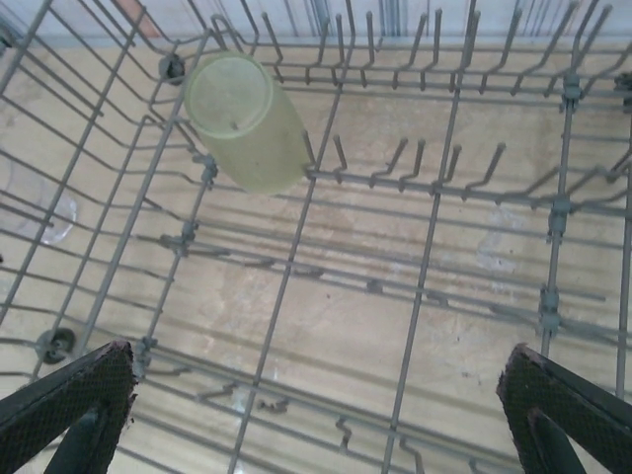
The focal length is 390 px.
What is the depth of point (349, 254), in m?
0.357
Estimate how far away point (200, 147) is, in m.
0.443
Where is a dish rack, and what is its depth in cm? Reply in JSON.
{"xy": [434, 191], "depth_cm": 33.5}
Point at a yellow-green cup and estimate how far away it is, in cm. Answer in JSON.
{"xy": [242, 120], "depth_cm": 24.1}
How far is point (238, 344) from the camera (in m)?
0.354
